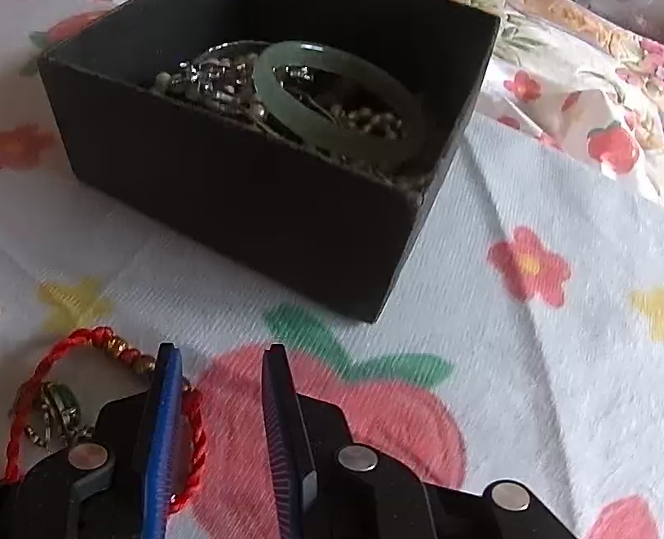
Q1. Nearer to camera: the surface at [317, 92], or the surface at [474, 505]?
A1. the surface at [474, 505]

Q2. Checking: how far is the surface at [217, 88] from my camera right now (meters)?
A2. 0.192 meters

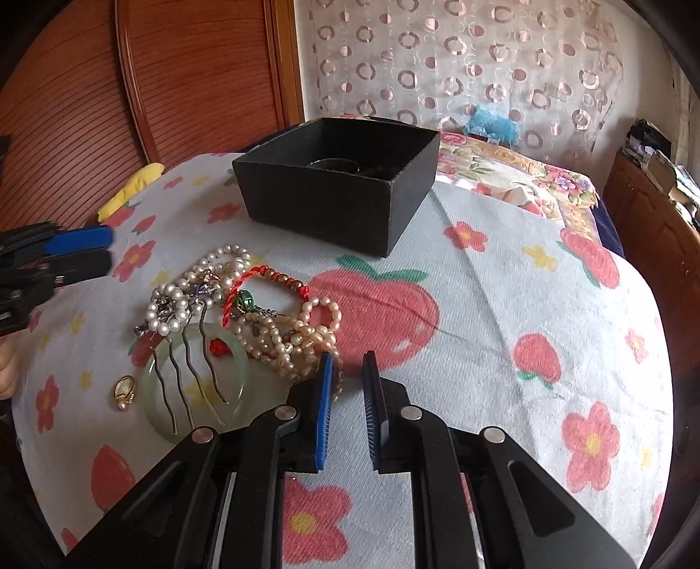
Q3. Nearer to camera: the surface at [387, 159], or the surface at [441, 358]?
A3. the surface at [441, 358]

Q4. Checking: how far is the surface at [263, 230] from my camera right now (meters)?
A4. 0.204 meters

